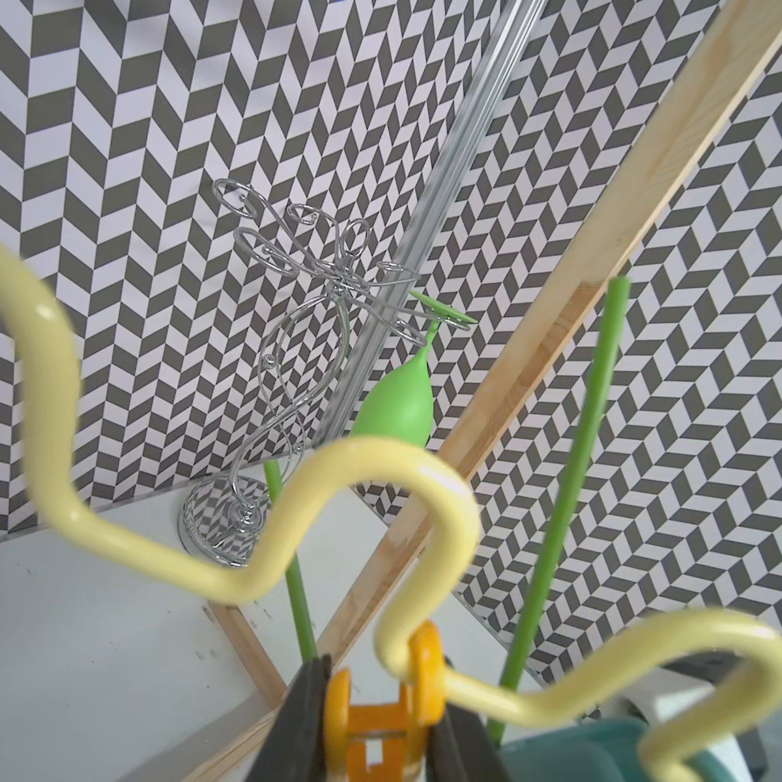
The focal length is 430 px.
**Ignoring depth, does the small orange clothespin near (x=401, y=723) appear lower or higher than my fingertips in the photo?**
lower

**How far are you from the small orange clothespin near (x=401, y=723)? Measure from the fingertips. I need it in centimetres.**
2.3 cm

